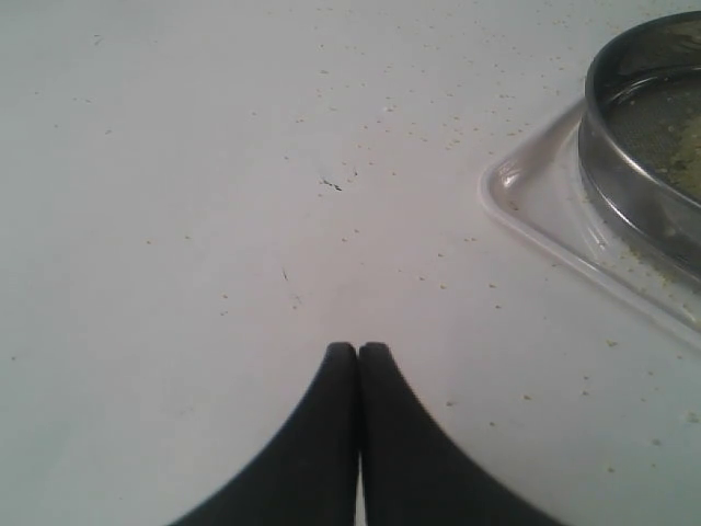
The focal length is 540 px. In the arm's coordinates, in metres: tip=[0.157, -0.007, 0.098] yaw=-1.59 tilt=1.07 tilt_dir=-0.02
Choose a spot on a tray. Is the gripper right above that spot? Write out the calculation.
Tray: at (531, 192)
Going straight down, the gripper lands at: (348, 512)
Gap right in the picture ~ 0.104 m
Gap up in the picture ~ 0.166 m
Picture right, in the arm's axes = (cos(yaw), sin(yaw)) = (cos(-1.59), sin(-1.59)) = (-0.019, -1.000)
Picture up, in the arm's axes = (-sin(yaw), cos(yaw)) = (1.000, -0.019)
Move = gap right * picture right + gap up * picture up = 0.104 * (-0.019, -1.000) + 0.166 * (1.000, -0.019) = (0.164, -0.107) m
New position = tip + move = (0.157, -0.007) + (0.164, -0.107) = (0.321, -0.114) m
Length of the move = sqrt(0.164**2 + (-0.107)**2) = 0.196 m
Lined up (within 0.02 m)? 0.196 >= 0.02, so no
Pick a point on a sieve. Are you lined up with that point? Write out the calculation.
Sieve: at (641, 121)
Going straight down, the gripper lands at: (348, 512)
Gap right in the picture ~ 0.177 m
Gap up in the picture ~ 0.217 m
Picture right, in the arm's axes = (cos(yaw), sin(yaw)) = (cos(-1.59), sin(-1.59)) = (-0.019, -1.000)
Picture up, in the arm's axes = (-sin(yaw), cos(yaw)) = (1.000, -0.019)
Move = gap right * picture right + gap up * picture up = 0.177 * (-0.019, -1.000) + 0.217 * (1.000, -0.019) = (0.214, -0.181) m
New position = tip + move = (0.157, -0.007) + (0.214, -0.181) = (0.371, -0.188) m
Length of the move = sqrt(0.214**2 + (-0.181)**2) = 0.280 m
Lined up (within 0.02 m)? 0.280 >= 0.02, so no
